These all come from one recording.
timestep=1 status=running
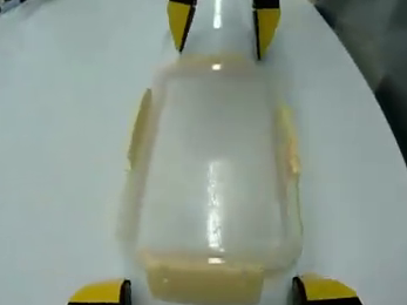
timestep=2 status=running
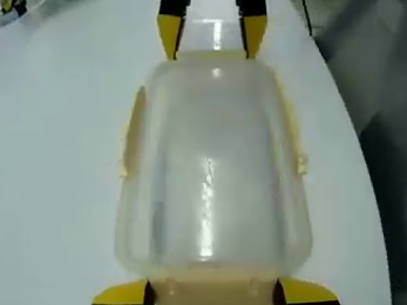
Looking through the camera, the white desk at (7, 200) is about 23 cm away.
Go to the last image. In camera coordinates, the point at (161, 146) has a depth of 22 cm.
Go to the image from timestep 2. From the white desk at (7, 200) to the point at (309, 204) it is 34 cm.
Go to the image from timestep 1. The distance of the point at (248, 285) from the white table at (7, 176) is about 23 cm.
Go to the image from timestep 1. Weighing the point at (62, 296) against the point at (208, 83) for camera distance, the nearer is the point at (62, 296).
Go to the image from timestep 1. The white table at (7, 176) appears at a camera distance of 18 cm.
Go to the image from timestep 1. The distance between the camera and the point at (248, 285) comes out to 12 cm.
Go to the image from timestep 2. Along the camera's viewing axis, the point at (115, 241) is 20 cm out.
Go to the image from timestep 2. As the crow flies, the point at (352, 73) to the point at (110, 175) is 35 cm.
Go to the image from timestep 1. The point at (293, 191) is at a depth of 16 cm.
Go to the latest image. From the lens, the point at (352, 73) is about 31 cm away.
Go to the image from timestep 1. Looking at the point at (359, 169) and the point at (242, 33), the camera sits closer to the point at (359, 169).
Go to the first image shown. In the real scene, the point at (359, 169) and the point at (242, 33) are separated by 21 cm, point to point.
